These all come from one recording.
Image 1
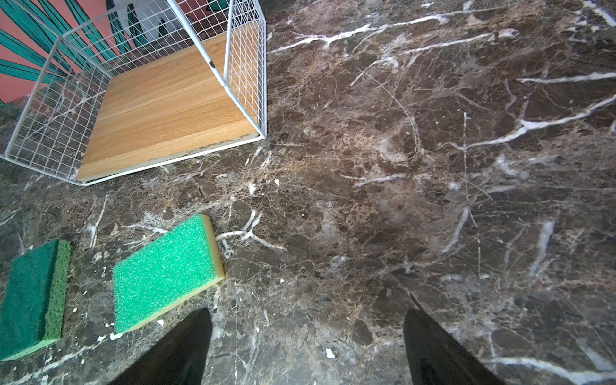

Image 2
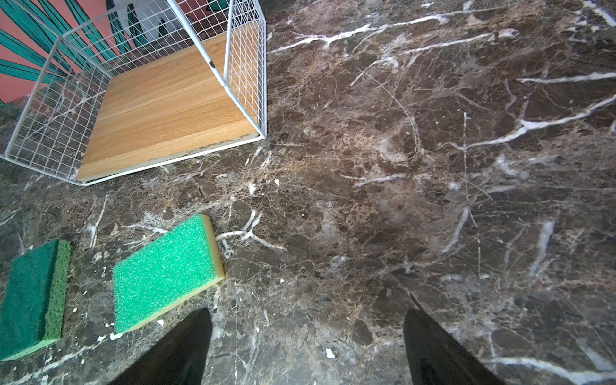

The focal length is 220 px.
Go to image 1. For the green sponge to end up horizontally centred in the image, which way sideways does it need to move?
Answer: right
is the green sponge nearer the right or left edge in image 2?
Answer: left
